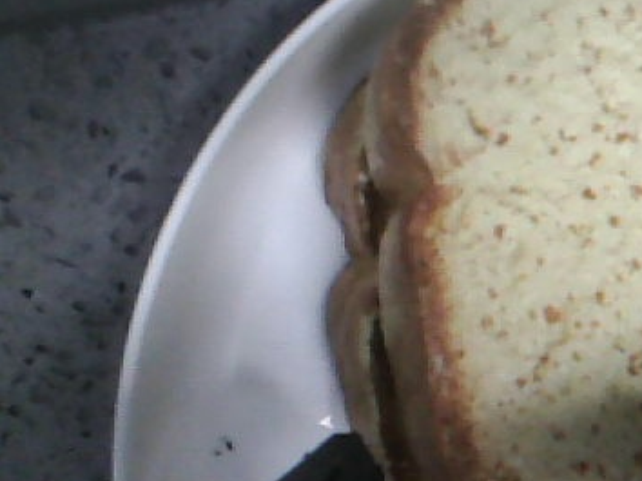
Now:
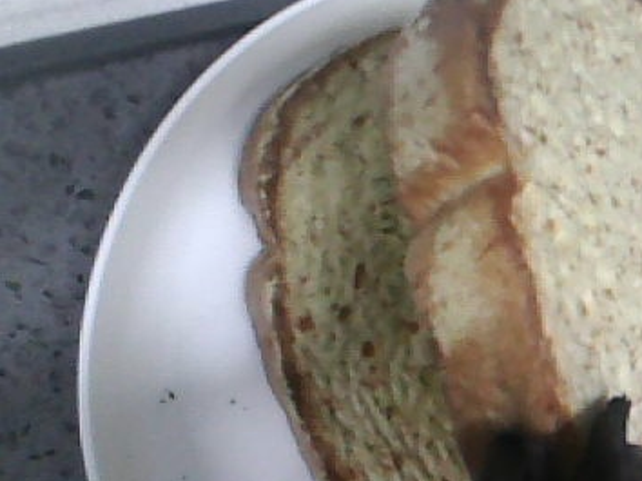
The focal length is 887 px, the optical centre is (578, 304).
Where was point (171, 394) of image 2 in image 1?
[228, 444]
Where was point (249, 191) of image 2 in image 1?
[341, 191]
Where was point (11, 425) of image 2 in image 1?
[24, 480]
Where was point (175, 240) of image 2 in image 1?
[245, 245]
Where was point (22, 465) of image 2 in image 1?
out of view
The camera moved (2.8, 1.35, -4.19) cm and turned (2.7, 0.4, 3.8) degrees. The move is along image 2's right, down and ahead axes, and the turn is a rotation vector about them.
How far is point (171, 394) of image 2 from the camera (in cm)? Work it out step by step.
In image 1: (228, 444)
Lens distortion: small
Without the rotation = (228, 444) rotated by (-2.7, -0.4, -3.8) degrees = (229, 511)
Parallax in y = 511 - 394 = 117 px
Pixels from centre = 511 - 304 = 207 px
Depth = (focal length × move down - pixels from centre × move ahead) / parallax = (887 × 1.35 - 207 × (-4.19)) / 117 = (1197.45 - (-867.33)) / 117 = 2064.78 / 117 = 17.6 cm
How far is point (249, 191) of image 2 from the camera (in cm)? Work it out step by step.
In image 1: (341, 191)
Lens distortion: small
Without the rotation = (341, 191) rotated by (-2.7, -0.4, -3.8) degrees = (330, 249)
Parallax in x = 330 - 249 = 81 px
Pixels from centre = 330 - 578 = -248 px
Depth = (focal length × move right - pixels from centre × move ahead) / parallax = (887 × 2.8 - (-248) × (-4.19)) / 81 = (2483.6 - 1039.12) / 81 = 1444.48 / 81 = 17.8 cm
